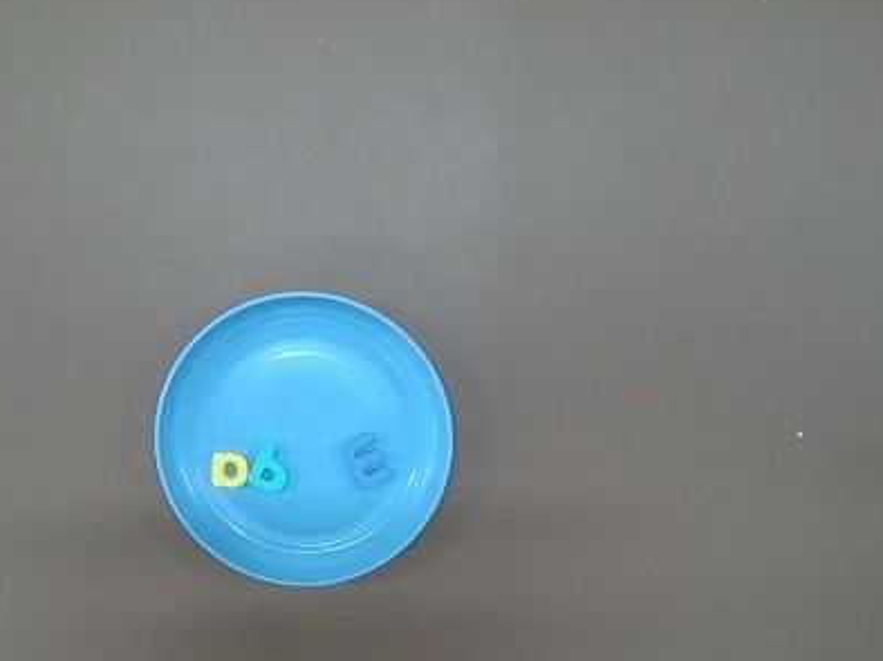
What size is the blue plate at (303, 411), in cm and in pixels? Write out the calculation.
Actual size ≈ 19.6 cm
Edge pixels: (155, 440), (451, 440)
Size in pixels = 451 - 155 = 296 px
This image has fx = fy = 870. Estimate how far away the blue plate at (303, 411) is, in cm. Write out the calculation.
Distance from the camera = focal length × actual size / size in pixels = 870 × 19.6 / 296 = 57.6 cm
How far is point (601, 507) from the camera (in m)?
0.610
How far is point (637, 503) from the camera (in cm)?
61.0
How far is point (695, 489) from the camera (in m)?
0.608
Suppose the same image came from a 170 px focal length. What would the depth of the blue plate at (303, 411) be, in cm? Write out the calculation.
Distance from the camera = focal length × actual size / size in pixels = 170 × 19.6 / 296 = 11.3 cm
